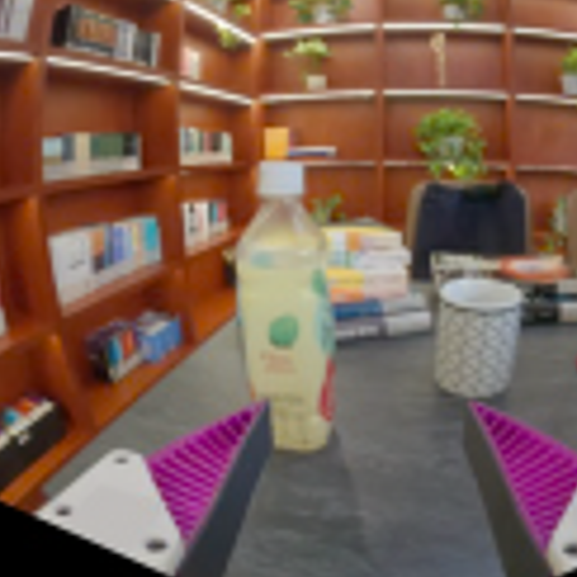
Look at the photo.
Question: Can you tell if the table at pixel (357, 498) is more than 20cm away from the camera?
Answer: yes

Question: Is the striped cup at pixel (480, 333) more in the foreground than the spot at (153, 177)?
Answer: yes

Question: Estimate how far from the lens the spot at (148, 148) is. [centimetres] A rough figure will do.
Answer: 189cm

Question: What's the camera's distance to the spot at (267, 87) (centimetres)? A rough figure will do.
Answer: 264cm

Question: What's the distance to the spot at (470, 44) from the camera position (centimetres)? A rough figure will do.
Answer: 208cm

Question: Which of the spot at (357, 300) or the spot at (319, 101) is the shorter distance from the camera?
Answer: the spot at (357, 300)

